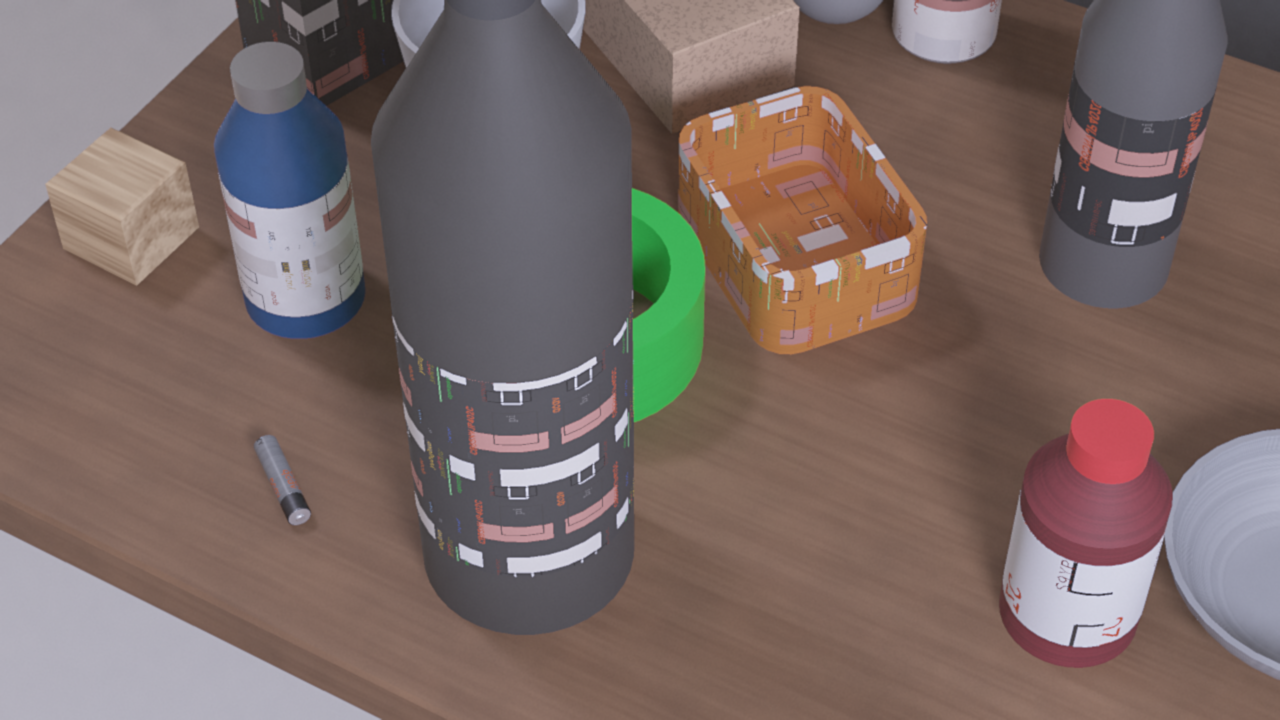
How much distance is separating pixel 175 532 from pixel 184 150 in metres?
0.234

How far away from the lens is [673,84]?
107.0cm

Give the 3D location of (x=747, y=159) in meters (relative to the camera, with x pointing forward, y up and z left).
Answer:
(1.058, 0.095, -0.051)

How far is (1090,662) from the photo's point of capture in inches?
34.92

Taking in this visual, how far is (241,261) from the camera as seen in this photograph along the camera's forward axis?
984mm

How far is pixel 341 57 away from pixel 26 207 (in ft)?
3.801

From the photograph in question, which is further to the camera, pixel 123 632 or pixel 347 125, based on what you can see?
pixel 123 632

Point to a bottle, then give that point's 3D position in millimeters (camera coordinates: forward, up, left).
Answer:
(288, 198), at (941, 68, 148)

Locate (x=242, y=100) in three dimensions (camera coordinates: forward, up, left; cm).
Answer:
(92.1, 10.7, 16.4)

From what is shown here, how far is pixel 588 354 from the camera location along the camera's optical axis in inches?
31.02

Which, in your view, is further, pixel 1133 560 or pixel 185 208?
pixel 185 208

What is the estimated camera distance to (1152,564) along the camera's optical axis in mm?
855

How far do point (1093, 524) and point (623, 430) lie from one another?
0.585ft

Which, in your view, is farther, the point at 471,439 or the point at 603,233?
the point at 471,439

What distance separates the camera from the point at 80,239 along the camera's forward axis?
1.027 metres

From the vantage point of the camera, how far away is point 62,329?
1.011 metres

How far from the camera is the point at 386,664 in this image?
89.1 cm

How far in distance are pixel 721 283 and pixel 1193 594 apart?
0.852 ft
